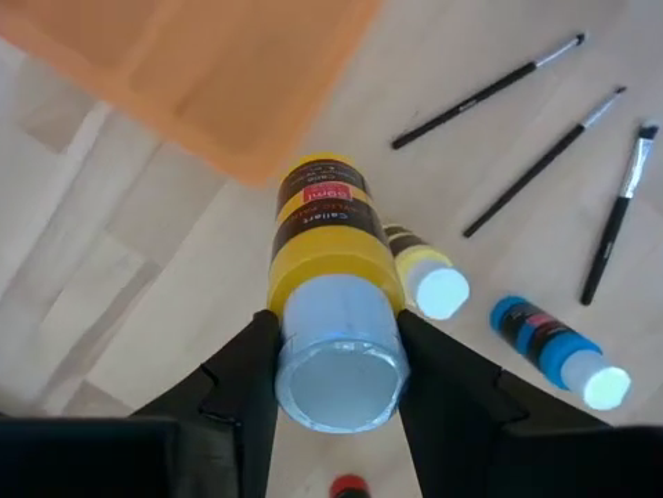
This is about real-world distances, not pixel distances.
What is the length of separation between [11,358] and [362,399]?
0.321 metres

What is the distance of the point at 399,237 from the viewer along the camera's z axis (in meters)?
0.281

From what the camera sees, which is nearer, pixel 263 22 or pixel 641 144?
pixel 263 22

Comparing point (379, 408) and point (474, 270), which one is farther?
point (474, 270)

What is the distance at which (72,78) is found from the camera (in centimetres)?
26.2

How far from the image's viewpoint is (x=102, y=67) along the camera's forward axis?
0.866 feet

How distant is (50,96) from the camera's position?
10.36 inches

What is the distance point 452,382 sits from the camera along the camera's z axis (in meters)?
0.074

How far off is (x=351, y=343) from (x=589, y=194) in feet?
1.021

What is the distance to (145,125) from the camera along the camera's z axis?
10.87 inches

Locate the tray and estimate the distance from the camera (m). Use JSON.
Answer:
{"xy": [192, 69], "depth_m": 0.272}

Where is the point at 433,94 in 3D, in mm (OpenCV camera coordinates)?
(65, -101, 299)

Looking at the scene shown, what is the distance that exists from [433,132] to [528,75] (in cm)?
7.2

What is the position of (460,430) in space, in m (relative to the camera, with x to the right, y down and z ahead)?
(0.020, 0.028, 0.071)

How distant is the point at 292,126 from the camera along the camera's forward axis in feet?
0.952

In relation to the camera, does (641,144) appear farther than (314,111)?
Yes

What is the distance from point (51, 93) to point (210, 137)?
3.97 inches

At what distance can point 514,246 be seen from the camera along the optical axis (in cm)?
33.5
